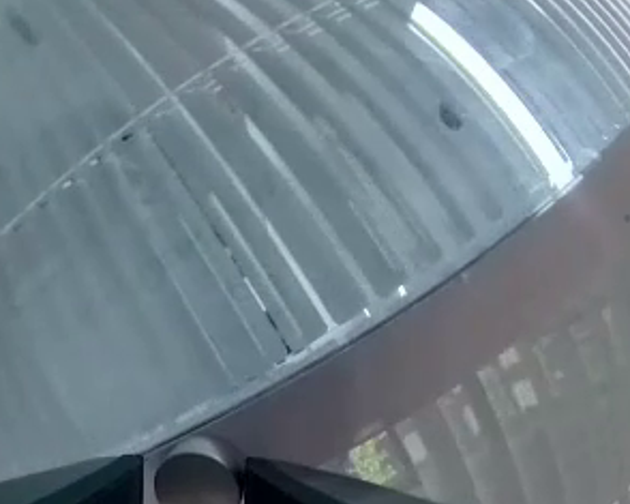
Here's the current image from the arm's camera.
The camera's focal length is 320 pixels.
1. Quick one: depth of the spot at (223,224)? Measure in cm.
Around 14.6 cm
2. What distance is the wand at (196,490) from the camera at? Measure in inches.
Around 3.2 in
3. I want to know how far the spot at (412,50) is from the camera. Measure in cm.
Around 17.7 cm
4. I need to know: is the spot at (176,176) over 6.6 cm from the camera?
Yes
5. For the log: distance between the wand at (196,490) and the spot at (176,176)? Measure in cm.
Around 13.8 cm
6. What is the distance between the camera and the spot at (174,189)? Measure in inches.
Around 5.8 in
